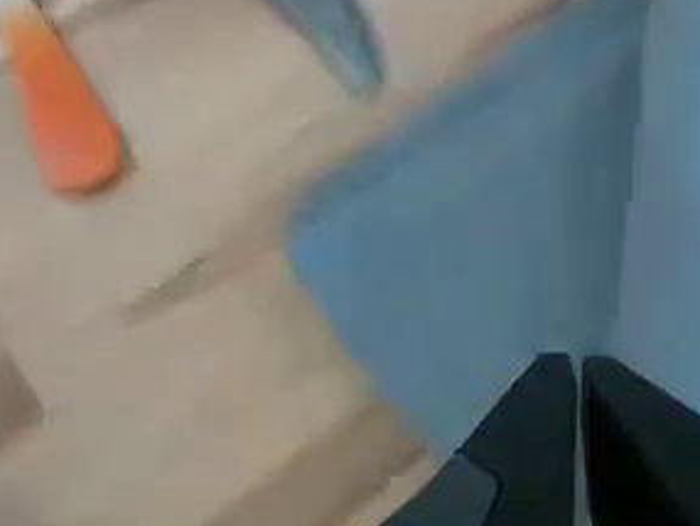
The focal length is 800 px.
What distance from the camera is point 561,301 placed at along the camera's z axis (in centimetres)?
18.3

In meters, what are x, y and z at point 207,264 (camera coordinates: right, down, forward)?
(-0.033, 0.000, 0.206)

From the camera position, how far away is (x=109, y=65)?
0.740ft

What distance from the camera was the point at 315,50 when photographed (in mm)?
213

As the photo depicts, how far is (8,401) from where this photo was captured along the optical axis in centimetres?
20.9

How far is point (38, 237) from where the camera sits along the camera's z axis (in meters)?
0.22

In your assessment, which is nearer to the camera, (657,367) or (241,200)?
(657,367)

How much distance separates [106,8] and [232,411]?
0.376ft

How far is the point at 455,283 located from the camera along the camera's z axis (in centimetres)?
19.0

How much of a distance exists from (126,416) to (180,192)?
0.06m

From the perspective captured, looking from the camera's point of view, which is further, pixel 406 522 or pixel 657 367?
pixel 657 367

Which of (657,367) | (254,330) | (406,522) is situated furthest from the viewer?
(254,330)

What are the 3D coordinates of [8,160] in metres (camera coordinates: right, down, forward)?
(-0.085, -0.026, 0.225)

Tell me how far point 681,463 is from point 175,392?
0.491 feet

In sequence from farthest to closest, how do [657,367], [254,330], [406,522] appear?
[254,330]
[657,367]
[406,522]

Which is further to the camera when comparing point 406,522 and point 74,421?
point 74,421

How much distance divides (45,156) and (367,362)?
10.0 centimetres

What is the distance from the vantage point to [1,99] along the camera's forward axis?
229mm

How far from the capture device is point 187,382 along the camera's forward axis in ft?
0.66

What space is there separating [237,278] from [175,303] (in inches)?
0.62

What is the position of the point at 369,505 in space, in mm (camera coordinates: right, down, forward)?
(5, 55, 184)

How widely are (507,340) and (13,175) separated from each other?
5.23 inches

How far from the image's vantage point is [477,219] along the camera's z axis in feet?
0.63
